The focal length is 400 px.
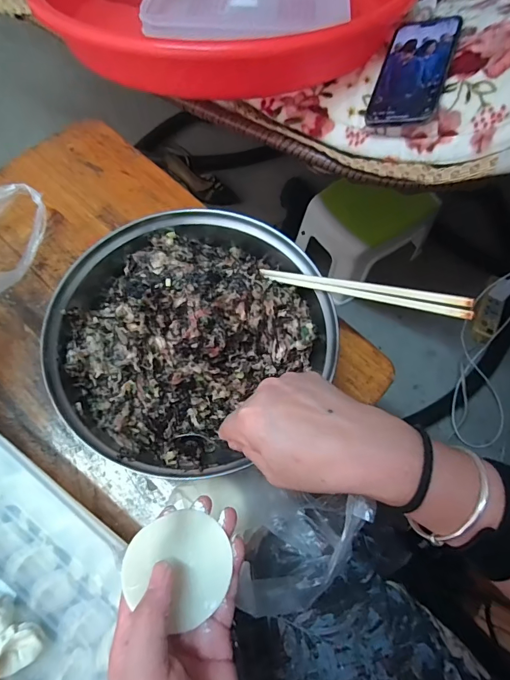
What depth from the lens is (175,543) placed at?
0.268 meters

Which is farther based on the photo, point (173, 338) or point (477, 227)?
point (477, 227)

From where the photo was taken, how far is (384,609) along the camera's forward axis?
37.8cm

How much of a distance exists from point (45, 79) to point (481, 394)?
1689 mm

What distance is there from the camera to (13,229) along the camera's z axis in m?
0.515

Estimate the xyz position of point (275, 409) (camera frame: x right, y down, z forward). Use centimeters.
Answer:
(1.4, 4.6, 26.3)

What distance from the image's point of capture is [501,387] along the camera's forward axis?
1.092m

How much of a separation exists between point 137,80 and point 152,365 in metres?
0.339

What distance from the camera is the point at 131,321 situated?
0.397 m

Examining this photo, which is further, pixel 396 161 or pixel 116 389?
pixel 396 161

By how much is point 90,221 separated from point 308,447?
1.426 ft

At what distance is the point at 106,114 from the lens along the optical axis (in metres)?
1.170

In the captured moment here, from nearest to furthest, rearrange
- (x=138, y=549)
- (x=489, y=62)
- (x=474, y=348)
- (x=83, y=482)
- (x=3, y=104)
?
(x=138, y=549), (x=83, y=482), (x=489, y=62), (x=474, y=348), (x=3, y=104)

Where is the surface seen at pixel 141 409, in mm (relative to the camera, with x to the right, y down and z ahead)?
(-111, 68, 390)

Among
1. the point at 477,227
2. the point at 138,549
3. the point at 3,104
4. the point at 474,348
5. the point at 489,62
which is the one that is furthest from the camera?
the point at 3,104

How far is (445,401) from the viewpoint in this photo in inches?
36.82

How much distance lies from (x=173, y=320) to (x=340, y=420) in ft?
0.742

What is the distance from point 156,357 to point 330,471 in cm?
23.1

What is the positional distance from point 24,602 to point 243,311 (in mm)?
317

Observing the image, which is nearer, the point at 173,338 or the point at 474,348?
the point at 173,338

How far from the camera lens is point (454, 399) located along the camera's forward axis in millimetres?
934

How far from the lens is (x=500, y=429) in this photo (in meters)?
0.939

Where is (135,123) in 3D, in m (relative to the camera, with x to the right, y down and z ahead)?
(-0.343, -0.620, 1.161)
